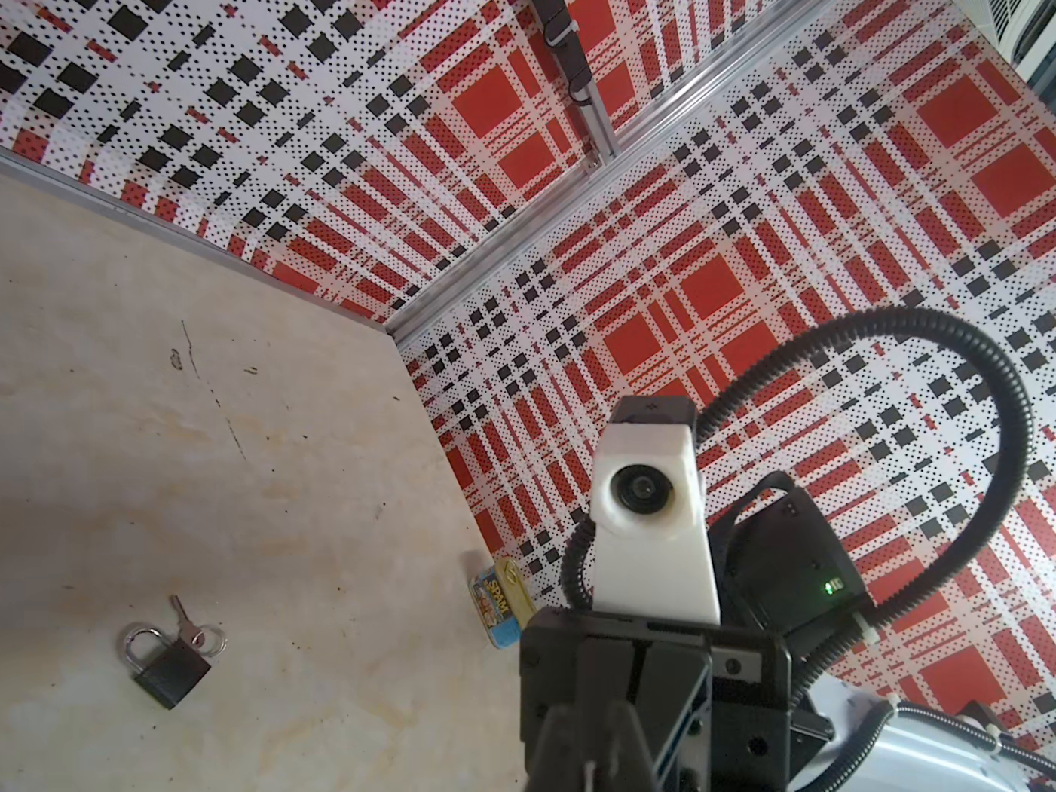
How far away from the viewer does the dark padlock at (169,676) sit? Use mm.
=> Measured from the camera, the dark padlock at (169,676) is 322 millimetres away.
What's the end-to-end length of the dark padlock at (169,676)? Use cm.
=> In real life, the dark padlock at (169,676) is about 5.2 centimetres long.
